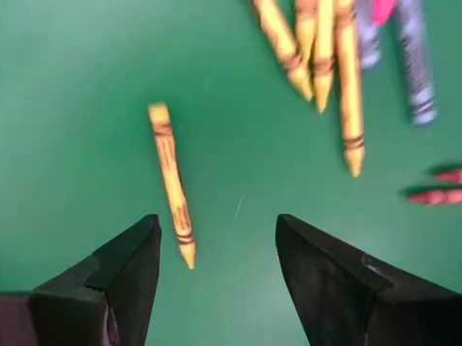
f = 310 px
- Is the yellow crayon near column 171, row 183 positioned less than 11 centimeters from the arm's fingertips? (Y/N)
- Y.
